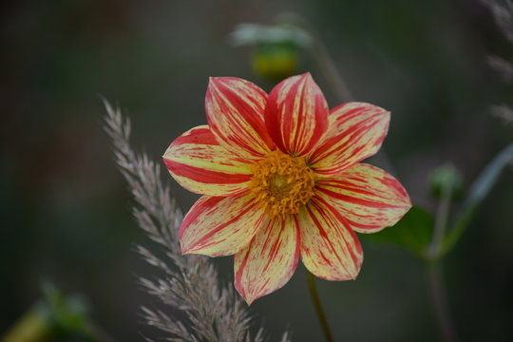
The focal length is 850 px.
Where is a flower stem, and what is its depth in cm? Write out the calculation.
Position in the image: (440, 222)
Endpoints: (433, 260), (448, 184)
Size in pixels = sqrt((448 - 433)^2 + (260 - 184)^2) = 77 px
True size ≈ 3.6 cm
Depth = focal length * true size / size in pixels = 850 * 3.6 / 77 = 39.7 cm
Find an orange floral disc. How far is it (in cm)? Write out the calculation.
Position in the image: (282, 183)
Endpoints: (270, 153), (294, 213)
Size in pixels = sqrt((294 - 270)^2 + (213 - 153)^2) = 65 px
True size ≈ 2.3 cm
Depth = focal length * true size / size in pixels = 850 * 2.3 / 65 = 30.1 cm
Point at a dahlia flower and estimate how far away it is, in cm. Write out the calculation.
Position in the image: (283, 181)
Endpoints: (163, 157), (408, 208)
Size in pixels = sqrt((408 - 163)^2 + (208 - 157)^2) = 250 px
True size ≈ 8.8 cm
Depth = focal length * true size / size in pixels = 850 * 8.8 / 250 = 29.9 cm
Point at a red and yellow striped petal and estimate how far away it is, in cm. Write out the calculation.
Position in the image: (366, 197)
Endpoints: (317, 182), (408, 210)
Size in pixels = sqrt((408 - 317)^2 + (210 - 182)^2) = 95 px
True size ≈ 3.2 cm
Depth = focal length * true size / size in pixels = 850 * 3.2 / 95 = 28.6 cm
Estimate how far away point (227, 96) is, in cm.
30.0
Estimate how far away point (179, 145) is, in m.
0.301
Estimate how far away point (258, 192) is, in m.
0.309
